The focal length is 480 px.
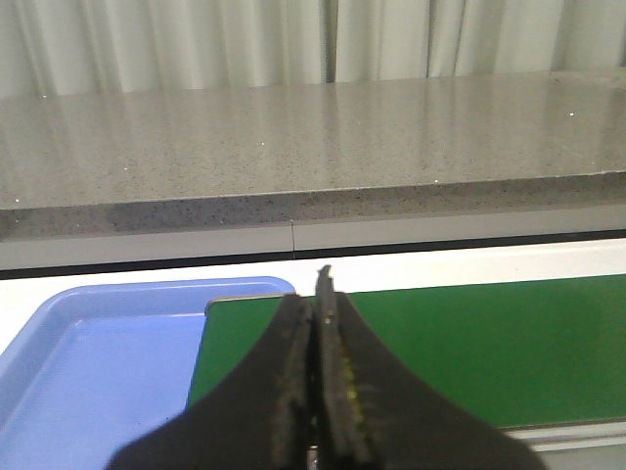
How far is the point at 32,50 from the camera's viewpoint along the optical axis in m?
1.021

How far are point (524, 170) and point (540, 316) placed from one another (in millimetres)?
260

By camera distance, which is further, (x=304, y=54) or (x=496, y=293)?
(x=304, y=54)

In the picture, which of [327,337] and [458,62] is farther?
[458,62]

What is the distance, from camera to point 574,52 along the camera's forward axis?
3.647ft

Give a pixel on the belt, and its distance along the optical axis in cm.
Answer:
(470, 343), 36.5 cm

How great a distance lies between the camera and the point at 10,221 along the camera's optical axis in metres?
0.565

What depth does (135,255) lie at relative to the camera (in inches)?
23.70

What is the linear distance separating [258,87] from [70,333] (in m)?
0.717

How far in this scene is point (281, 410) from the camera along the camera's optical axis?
6.4cm

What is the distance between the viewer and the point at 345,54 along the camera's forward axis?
107.5 cm

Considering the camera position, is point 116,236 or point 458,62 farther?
point 458,62

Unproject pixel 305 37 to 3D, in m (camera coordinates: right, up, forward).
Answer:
(-0.017, 0.385, 1.051)

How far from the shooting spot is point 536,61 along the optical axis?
3.662 feet

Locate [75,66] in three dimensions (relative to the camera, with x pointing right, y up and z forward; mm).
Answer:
(-517, 324, 1058)

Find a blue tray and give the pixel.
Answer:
[87,361]

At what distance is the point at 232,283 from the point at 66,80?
0.806 metres

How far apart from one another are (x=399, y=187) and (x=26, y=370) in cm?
42.3

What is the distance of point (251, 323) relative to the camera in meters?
0.398
